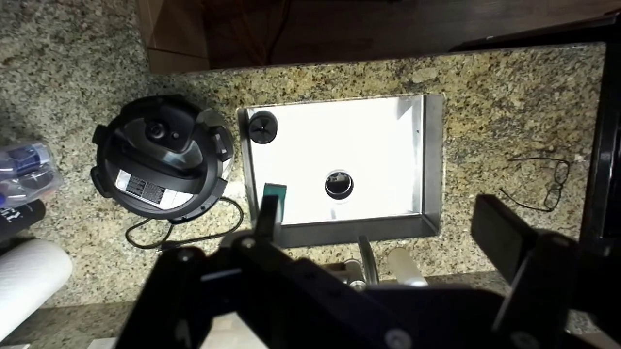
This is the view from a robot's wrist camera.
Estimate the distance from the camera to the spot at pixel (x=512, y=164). It's roughly 93.4 centimetres from the lens.
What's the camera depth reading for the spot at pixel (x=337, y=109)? About 104.6 centimetres from the camera.
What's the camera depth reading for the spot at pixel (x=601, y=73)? Around 88.0 centimetres.
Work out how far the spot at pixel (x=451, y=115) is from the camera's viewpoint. The depth is 89.3 centimetres.
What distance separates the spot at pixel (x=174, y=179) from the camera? It's 61.9 centimetres away.
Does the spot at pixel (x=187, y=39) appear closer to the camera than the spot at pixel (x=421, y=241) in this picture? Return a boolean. False
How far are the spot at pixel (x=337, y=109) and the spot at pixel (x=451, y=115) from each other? My estimate is 31.9 centimetres.
